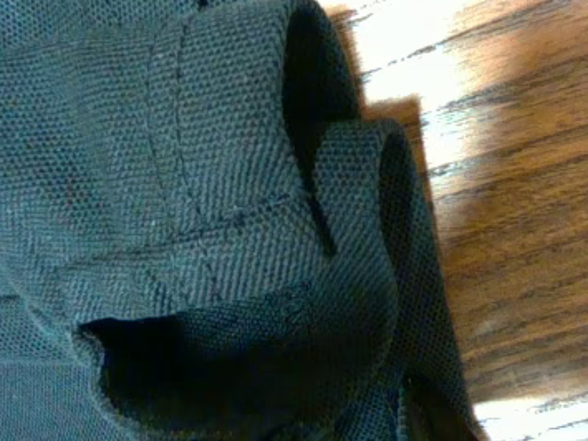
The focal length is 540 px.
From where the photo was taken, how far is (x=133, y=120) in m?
0.073

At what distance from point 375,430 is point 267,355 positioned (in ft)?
0.081

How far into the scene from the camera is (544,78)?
0.073m

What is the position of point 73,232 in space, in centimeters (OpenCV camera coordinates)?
(-3.1, 0.2, 8.2)

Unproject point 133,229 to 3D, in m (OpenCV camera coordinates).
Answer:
(-0.022, 0.001, 0.078)

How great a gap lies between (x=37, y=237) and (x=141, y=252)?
0.018 m

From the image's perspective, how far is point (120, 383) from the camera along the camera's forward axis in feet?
0.302

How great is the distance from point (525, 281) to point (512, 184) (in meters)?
0.017

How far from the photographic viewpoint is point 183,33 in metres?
0.069

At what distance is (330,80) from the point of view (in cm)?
7.8

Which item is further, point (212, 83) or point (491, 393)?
point (491, 393)

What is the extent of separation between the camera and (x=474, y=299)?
0.288 ft

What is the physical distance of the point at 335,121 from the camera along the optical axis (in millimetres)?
79

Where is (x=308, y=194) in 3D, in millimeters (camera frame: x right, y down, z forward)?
(2, -3, 70)

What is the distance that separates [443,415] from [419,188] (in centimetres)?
3.3

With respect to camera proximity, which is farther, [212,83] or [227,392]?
[227,392]

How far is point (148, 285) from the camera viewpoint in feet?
0.261

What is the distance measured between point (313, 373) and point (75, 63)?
0.186 feet

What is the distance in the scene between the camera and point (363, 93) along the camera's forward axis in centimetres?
8.3

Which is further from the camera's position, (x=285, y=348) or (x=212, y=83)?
(x=285, y=348)

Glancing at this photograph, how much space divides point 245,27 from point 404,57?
26 mm
